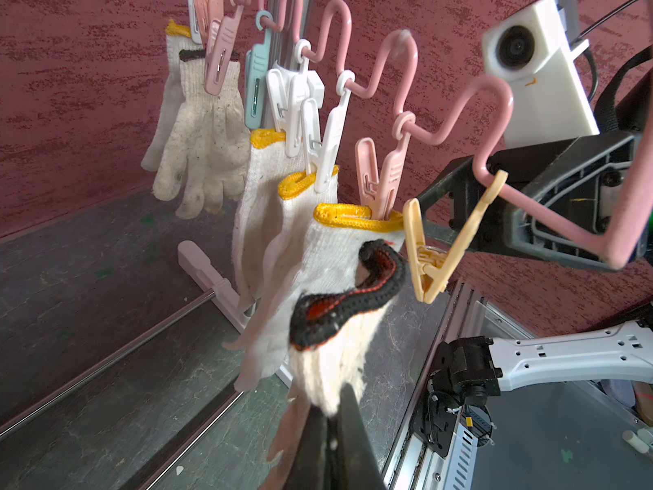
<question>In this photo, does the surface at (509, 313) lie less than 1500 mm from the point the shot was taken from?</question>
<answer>Yes</answer>
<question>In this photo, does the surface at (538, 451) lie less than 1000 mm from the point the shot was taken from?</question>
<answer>Yes</answer>
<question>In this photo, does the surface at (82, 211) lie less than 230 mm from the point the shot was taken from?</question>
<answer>No</answer>
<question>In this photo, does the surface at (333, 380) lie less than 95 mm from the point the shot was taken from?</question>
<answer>Yes</answer>
